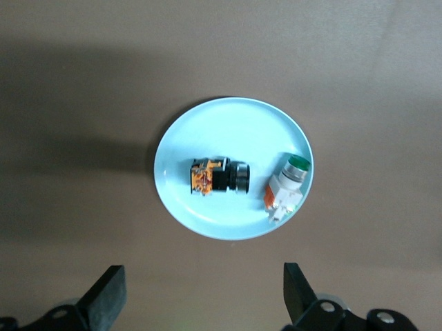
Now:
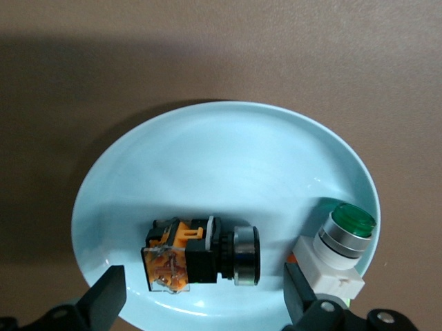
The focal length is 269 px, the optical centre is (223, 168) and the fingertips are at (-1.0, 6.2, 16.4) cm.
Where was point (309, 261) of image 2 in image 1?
[275, 184]
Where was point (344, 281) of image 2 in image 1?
[292, 194]
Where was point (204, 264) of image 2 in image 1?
[222, 178]
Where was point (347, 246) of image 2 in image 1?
[295, 175]
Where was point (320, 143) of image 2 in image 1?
[284, 123]
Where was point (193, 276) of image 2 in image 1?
[215, 184]
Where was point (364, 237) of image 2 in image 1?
[304, 170]
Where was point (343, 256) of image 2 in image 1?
[293, 181]
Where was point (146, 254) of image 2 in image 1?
[192, 172]
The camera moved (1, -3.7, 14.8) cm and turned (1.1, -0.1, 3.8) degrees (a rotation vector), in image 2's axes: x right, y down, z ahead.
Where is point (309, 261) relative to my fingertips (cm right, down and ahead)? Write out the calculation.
Match in image 1: (275, 184)
Lens distortion: small
With the camera's turn undone = (275, 184) rotated by (-1.1, 0.1, -3.8) degrees = (277, 186)
Shift in y = 186 - 261 = -75 px
Pixels from centre = 186 - 168 = 18 px
Depth = (focal length · move down - pixels from centre · move ahead) / shift = (269 · (-3.7) - 18 · 14.8) / (-75) = (-995.3 - 266.4) / (-75) = -1261.7 / (-75) = 16.8 cm
Right of the camera = (x - centre x) · depth / focal length = (309 - 223) · 16.8 / 269 = 5.4 cm
Down from the camera = (y - centre y) · depth / focal length = (261 - 168) · 16.8 / 269 = 5.8 cm
From the fingertips = (right, down, depth) - fingertips = (5.4, 5.8, 16.8) - (-1.0, 6.2, 16.4) = (6.4, -0.4, 0.4) cm
Between the fingers? no
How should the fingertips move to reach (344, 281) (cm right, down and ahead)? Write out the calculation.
Match in image 1: (292, 194)
Lens distortion: small
With the camera's turn undone = (292, 194) rotated by (-1.1, 0.1, -3.8) degrees = (294, 195)
Shift in y = 195 - 281 = -86 px
Pixels from centre = 195 - 168 = 27 px
Depth = (focal length · move down - pixels from centre · move ahead) / shift = (269 · (-3.7) - 27 · 14.8) / (-86) = (-995.3 - 399.6) / (-86) = -1394.9 / (-86) = 16.2 cm
Right of the camera ≈ 7.5 cm
Down from the camera ≈ 7.0 cm
From the fingertips = (right, down, depth) - fingertips = (7.5, 7.0, 16.2) - (-1.0, 6.2, 16.4) = (8.5, 0.8, -0.2) cm
Between the fingers? no
